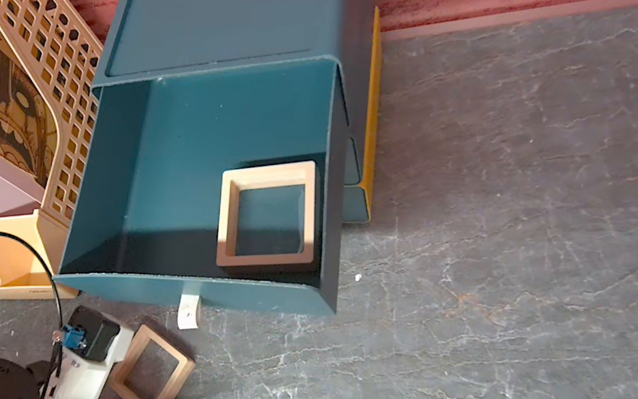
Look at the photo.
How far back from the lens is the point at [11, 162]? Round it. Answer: about 44 cm
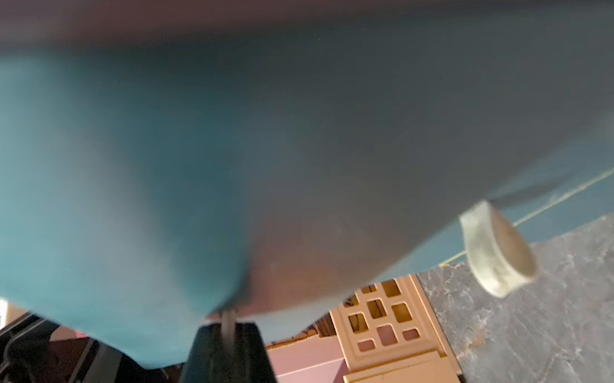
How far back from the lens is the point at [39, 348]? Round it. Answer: about 15 cm
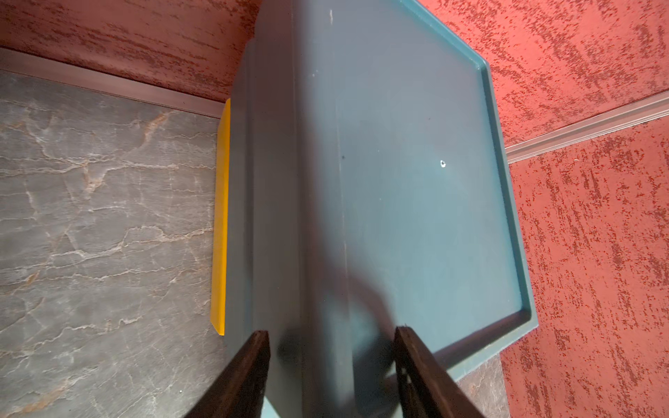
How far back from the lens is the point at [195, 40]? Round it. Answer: about 23 cm
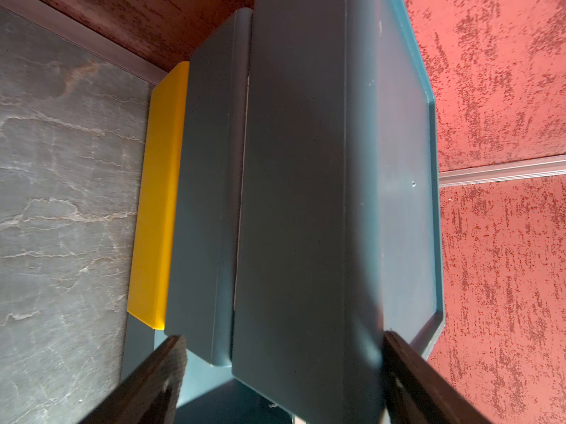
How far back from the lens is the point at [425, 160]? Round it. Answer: about 20 cm
